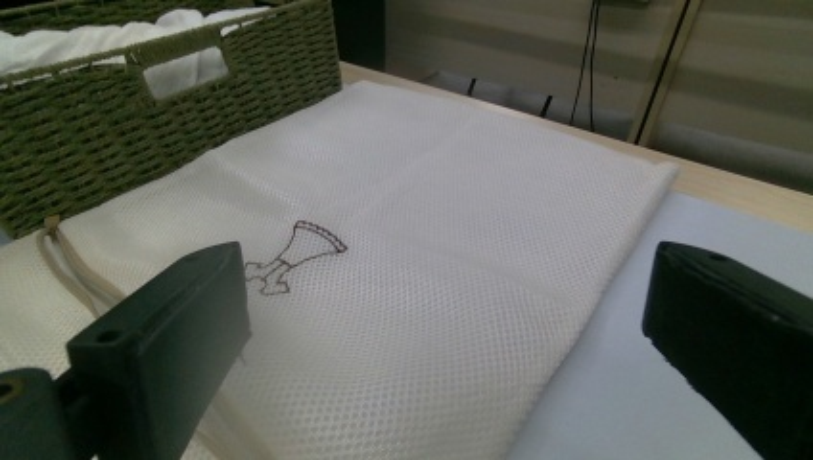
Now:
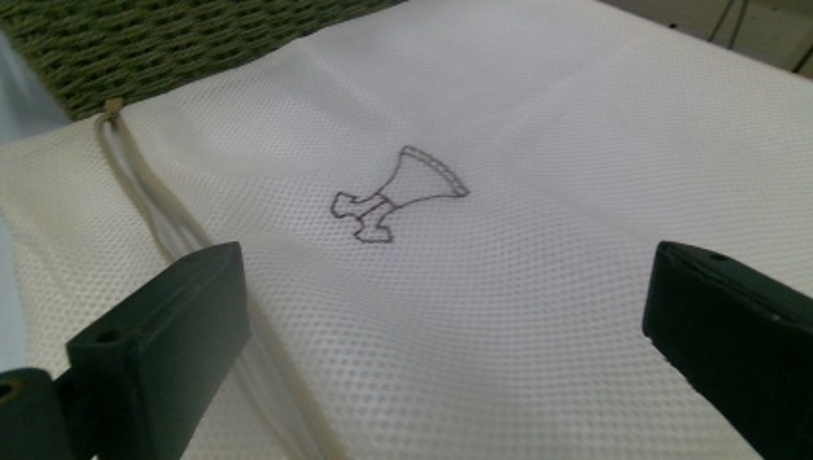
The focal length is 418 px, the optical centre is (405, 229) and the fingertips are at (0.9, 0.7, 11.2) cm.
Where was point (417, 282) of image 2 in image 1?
[312, 319]
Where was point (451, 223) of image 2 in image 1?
[334, 272]
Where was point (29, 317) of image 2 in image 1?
out of view
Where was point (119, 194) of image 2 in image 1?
[62, 290]
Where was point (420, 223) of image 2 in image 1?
[310, 275]
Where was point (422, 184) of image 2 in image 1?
[311, 247]
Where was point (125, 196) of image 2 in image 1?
[67, 291]
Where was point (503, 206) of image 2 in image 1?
[373, 254]
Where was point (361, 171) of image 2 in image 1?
[265, 244]
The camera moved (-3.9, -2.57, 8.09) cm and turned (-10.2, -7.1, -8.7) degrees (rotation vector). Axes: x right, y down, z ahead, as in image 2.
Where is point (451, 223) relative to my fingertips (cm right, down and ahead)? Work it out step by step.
Match in image 1: (334, 272)
Lens distortion: small
With the camera's turn undone = (334, 272) rotated by (10.2, 7.1, 8.7) degrees = (386, 190)
Disparity in x = 386 − 451 = -65 px
Pixels from centre = 386 − 405 = -19 px
Depth = (focal length × move right − pixels from centre × move ahead) ÷ disparity = (418 × (-3.9) − (-19) × 8.09) ÷ (-65) = (-1630.2 − (-153.71)) ÷ (-65) = -1476.49 ÷ (-65) = 22.7 cm
Right of the camera = (x − centre x) × depth ÷ focal length = (451 − 405) × 22.7 ÷ 418 = 2.5 cm
Down from the camera = (y − centre y) × depth ÷ focal length = (223 − 229) × 22.7 ÷ 418 = -0.3 cm
Offset = (right, down, depth) − fingertips = (2.5, -0.3, 22.7) − (0.9, 0.7, 11.2) = (1.6, -1.0, 11.5) cm
Between the fingers? no
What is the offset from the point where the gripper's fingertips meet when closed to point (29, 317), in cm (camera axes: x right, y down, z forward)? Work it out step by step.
Match in image 1: out of view, so can't triangulate
Depth ≈ 19.8 cm
Right of the camera ≈ -18.0 cm
Down from the camera ≈ 4.2 cm
Offset = (right, down, depth) − fingertips = (-18.0, 4.2, 19.8) − (0.9, 0.7, 11.2) = (-18.9, 3.5, 8.6) cm
Between the fingers? no
